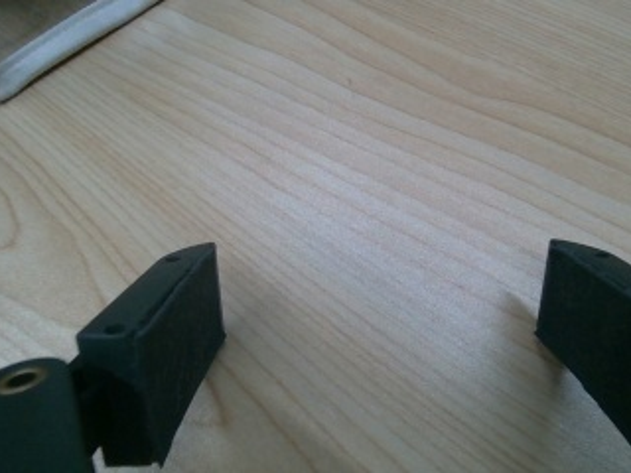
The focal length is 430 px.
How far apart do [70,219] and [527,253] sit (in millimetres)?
126

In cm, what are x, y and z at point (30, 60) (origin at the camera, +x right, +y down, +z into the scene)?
(-9.6, -6.0, 15.1)

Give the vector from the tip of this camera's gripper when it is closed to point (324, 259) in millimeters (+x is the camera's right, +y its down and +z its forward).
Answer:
(-14, -3, 2)

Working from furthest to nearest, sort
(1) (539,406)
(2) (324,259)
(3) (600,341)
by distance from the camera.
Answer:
1. (2) (324,259)
2. (1) (539,406)
3. (3) (600,341)

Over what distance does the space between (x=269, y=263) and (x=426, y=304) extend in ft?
0.14

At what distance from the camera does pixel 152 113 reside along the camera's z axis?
0.464 feet

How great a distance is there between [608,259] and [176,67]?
0.14 m

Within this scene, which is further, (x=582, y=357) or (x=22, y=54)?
(x=22, y=54)

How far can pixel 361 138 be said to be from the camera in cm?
13.2

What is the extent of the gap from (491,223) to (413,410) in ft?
0.18

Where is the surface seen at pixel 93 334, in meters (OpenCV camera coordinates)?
(-0.030, 0.013, 0.060)

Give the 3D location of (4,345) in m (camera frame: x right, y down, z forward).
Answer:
(-0.074, 0.026, 0.107)

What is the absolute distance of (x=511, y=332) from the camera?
101 millimetres

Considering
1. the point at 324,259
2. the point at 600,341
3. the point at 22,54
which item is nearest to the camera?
the point at 600,341

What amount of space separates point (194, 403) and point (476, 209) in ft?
0.29

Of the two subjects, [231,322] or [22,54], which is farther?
[22,54]

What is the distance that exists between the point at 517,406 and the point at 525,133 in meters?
0.08

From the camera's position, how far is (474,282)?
108 millimetres

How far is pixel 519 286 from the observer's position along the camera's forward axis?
0.11m

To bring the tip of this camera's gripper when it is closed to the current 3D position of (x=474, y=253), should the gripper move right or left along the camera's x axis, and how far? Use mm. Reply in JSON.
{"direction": "right", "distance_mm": 25}

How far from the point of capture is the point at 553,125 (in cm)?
13.1

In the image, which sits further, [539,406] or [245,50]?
[245,50]

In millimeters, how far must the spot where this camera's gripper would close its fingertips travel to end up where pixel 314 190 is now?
30

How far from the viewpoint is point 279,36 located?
0.16m

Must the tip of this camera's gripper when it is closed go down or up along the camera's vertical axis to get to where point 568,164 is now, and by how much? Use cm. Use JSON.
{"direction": "up", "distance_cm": 3.0}

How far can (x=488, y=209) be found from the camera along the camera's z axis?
0.12 metres

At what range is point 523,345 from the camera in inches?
3.91
